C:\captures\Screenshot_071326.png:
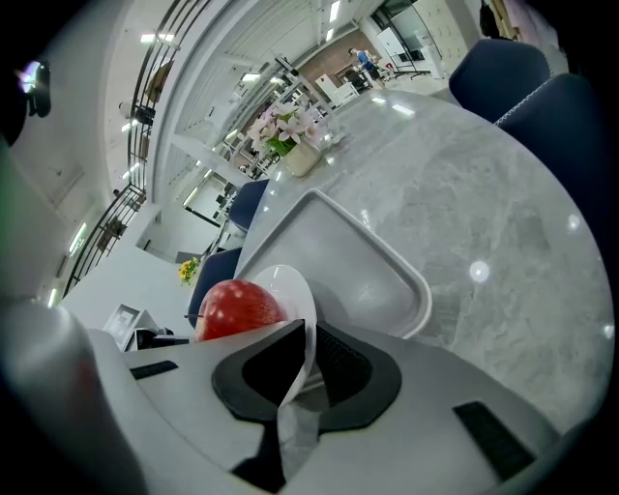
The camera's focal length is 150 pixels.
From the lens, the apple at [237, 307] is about 10.8 cm away.
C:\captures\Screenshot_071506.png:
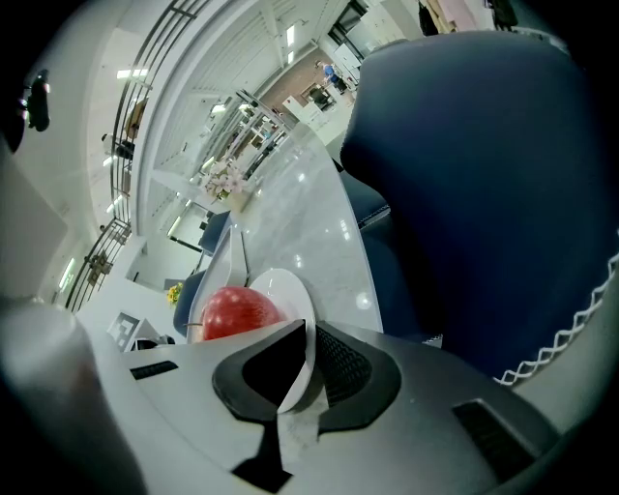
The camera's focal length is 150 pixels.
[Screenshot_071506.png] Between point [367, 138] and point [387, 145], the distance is 5.1 cm.
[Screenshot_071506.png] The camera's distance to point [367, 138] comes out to 19.6 cm.
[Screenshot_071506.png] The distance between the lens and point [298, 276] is 16.6 cm.
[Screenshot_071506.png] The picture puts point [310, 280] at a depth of 14.9 cm.
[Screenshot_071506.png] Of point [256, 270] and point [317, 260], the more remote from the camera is point [256, 270].
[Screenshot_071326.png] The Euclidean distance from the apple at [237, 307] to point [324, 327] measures 7.1 cm.
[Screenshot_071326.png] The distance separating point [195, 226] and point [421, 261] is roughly 565.5 cm.
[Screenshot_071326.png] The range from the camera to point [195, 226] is 410.9 cm.
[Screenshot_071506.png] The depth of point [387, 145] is 16.3 cm.
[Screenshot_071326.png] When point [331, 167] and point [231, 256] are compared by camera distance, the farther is point [231, 256].
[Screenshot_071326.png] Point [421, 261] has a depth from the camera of 11.5 cm.
